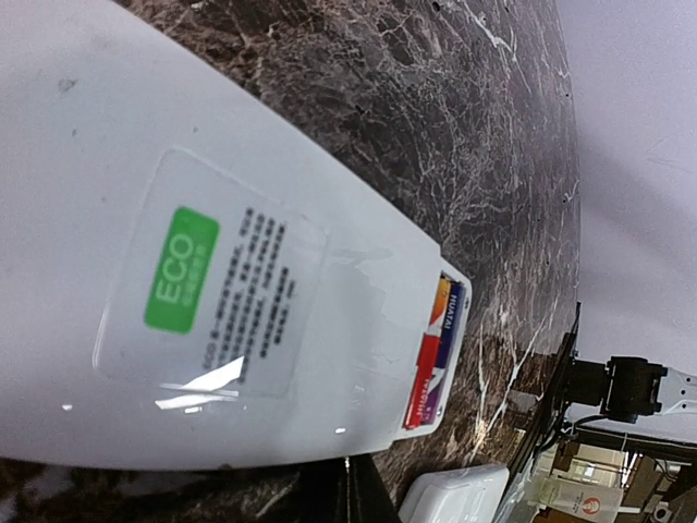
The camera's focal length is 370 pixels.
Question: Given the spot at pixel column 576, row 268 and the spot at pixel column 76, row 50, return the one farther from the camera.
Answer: the spot at pixel column 576, row 268

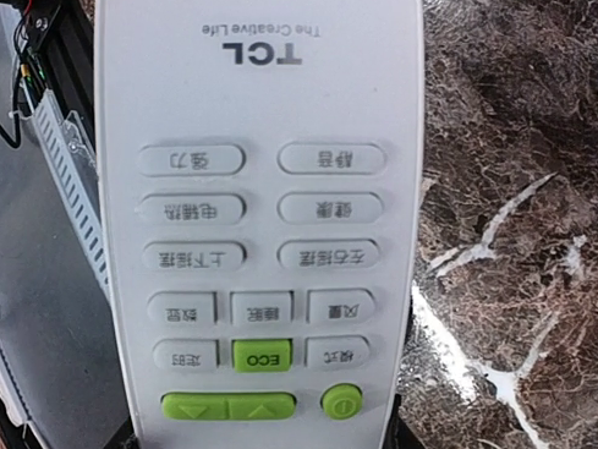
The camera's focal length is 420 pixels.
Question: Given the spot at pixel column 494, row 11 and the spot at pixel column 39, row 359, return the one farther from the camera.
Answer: the spot at pixel column 39, row 359

